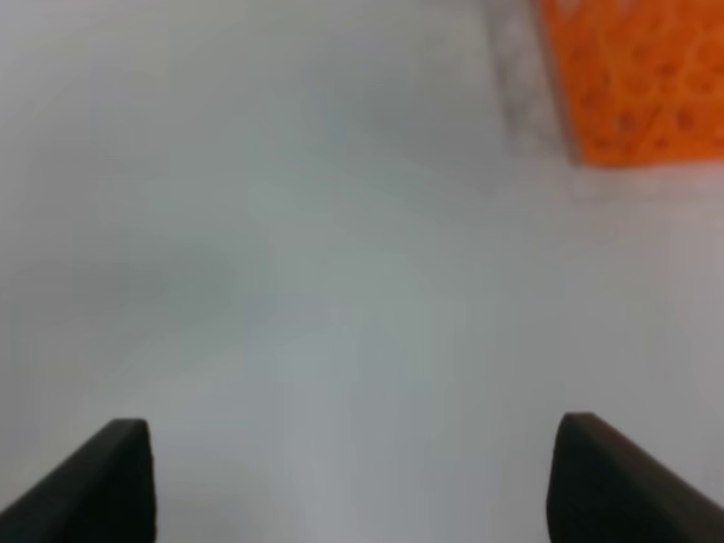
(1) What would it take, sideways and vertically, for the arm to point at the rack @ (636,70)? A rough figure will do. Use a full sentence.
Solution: The end effector points straight at the rack @ (636,70) after shifting 164 millimetres right and 22 millimetres up.
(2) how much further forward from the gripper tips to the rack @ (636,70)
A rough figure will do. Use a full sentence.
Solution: Along where the gripper points, the separation between its tips and the rack @ (636,70) is 327 millimetres.
